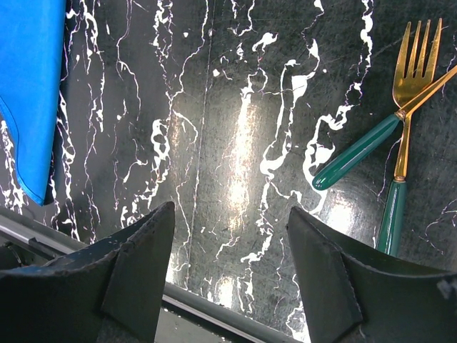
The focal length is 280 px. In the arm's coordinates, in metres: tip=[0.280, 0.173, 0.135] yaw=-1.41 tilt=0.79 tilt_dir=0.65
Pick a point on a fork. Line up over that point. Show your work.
Fork: pixel (407, 86)
Going straight down, the gripper lands at: (287, 171)
Offset right in the image ≈ 0.088 m
Offset up in the image ≈ 0.071 m
Image right, in the arm's axes = (cos(yaw), sin(yaw)) = (cos(-1.41), sin(-1.41)) = (0.160, -0.987)
Image up, in the arm's axes = (-sin(yaw), cos(yaw)) = (0.987, 0.160)
Move = offset right × image right + offset up × image up = 0.088 × (0.160, -0.987) + 0.071 × (0.987, 0.160) = (0.084, -0.075) m
Target = tip + move = (0.280, 0.173) + (0.084, -0.075) = (0.364, 0.098) m
Length of the move = √(0.084² + (-0.075)²) = 0.113 m
Lined up before the move (within 0.02 m)? 0.113 ≥ 0.02, so no
